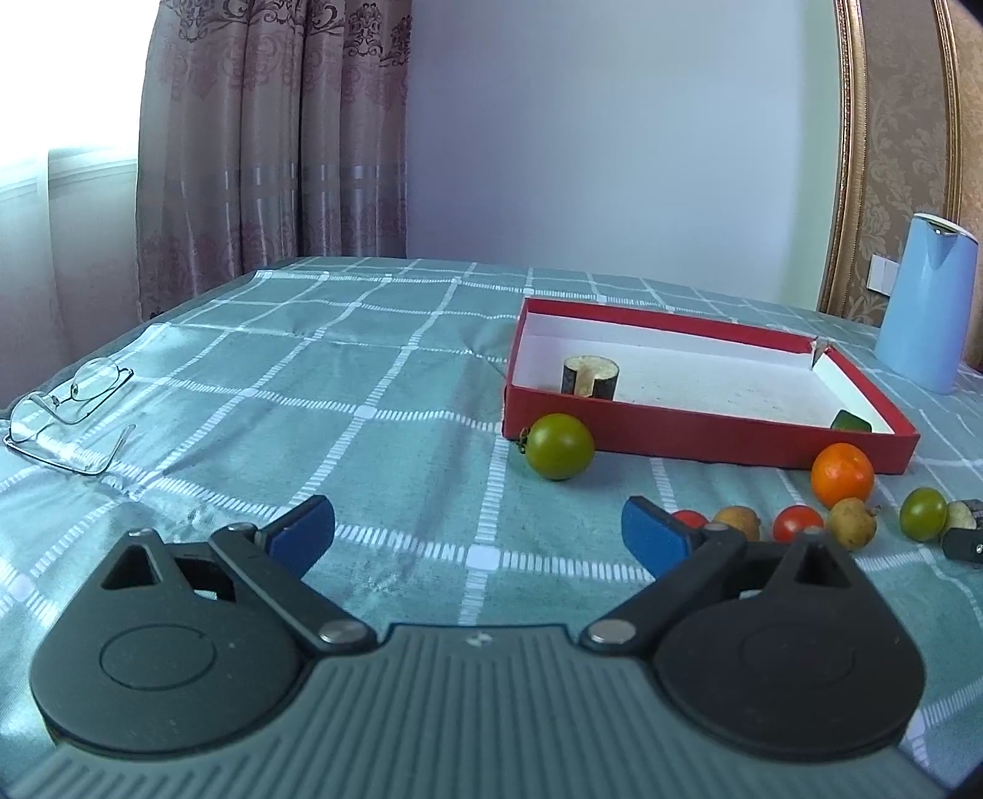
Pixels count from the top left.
**Question:** Moving the red box at <704, 389> the greatest distance sideways to touch a side border, which border, left or right, would it touch?
**Answer:** left

**Question:** If this shot were displayed unmirrored, unlike a selfie preview, is the red tomato at <793, 520> on the right or left of the green fruit at <558, 445>?
**Answer:** right

**Question:** If you traced a finger across the picture starting from its right side, would it hit the red tomato at <793, 520> after the green fruit at <558, 445>?
**Answer:** no

